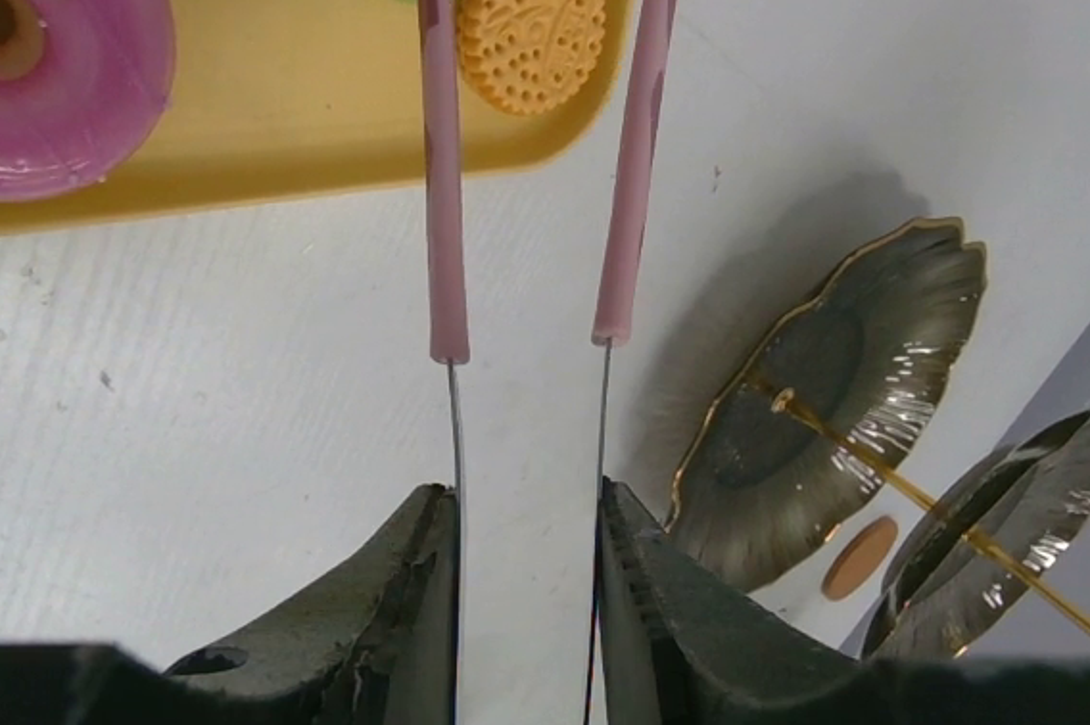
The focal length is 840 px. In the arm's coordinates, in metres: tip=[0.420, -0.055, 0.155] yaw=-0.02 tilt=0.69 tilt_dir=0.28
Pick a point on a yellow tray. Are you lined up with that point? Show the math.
Yellow tray: pixel (290, 123)
Spot straight below the gripper: (238, 219)
Gap right in the picture ≈ 0.019 m
Gap up in the picture ≈ 0.024 m
Picture right, in the arm's axes = (cos(yaw), sin(yaw)) = (cos(-0.02), sin(-0.02)) = (1.000, -0.020)
Picture up, in the arm's axes = (-sin(yaw), cos(yaw)) = (0.020, 1.000)
Move = gap right × picture right + gap up × picture up = 0.019 × (1.000, -0.020) + 0.024 × (0.020, 1.000) = (0.019, 0.024) m
New position = tip + move = (0.420, -0.055) + (0.019, 0.024) = (0.439, -0.031) m
Length of the move = √(0.019² + 0.024²) = 0.031 m
Lined up (within 0.02 m)? 0.031 ≥ 0.02, so no
